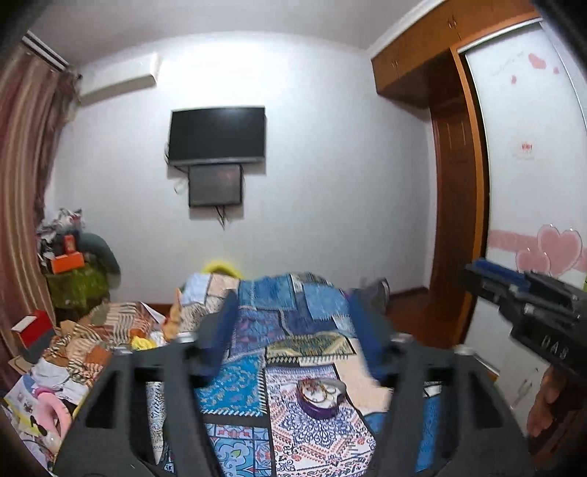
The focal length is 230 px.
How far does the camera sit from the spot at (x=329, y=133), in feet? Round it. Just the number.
6
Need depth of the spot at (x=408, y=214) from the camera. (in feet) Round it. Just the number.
7
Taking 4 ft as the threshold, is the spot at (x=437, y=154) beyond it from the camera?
Yes
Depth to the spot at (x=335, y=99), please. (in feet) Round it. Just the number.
6
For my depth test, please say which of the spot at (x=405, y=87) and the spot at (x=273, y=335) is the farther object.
spot at (x=405, y=87)
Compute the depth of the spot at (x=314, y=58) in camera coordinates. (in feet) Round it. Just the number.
5
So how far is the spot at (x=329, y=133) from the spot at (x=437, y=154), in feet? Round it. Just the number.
4
